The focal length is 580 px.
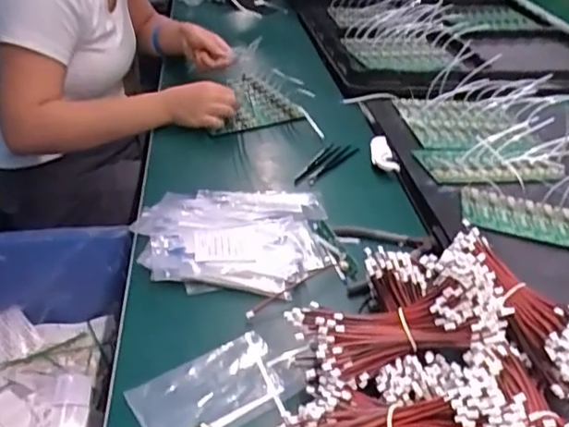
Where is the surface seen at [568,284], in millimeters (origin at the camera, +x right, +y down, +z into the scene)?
(292, 73, 598)

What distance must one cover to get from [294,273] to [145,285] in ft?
0.498

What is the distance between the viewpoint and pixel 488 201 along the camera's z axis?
27.11 inches

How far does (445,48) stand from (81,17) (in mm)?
676

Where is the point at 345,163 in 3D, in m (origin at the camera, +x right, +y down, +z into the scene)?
(0.086, -0.070, 0.811)

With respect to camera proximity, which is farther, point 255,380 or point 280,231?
point 280,231

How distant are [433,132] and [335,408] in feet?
1.770

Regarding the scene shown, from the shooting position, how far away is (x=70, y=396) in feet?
2.671

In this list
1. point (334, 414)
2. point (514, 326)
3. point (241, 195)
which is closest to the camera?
point (334, 414)

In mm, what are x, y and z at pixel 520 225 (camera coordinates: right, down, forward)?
(267, 14, 659)

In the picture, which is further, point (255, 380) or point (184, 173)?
point (184, 173)

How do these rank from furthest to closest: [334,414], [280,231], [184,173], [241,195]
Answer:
[184,173] > [241,195] > [280,231] > [334,414]

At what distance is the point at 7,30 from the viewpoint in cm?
81.5

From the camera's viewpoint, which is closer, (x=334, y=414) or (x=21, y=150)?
(x=334, y=414)

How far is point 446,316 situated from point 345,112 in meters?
0.477

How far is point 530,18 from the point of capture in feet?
4.515

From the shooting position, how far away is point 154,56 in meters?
1.030

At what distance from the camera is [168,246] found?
0.613 meters

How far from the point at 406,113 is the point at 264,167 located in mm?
253

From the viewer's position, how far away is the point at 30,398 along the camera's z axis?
2.632 ft

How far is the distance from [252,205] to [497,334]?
0.325m

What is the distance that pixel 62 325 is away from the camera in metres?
0.948

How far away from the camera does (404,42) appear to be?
1122 millimetres
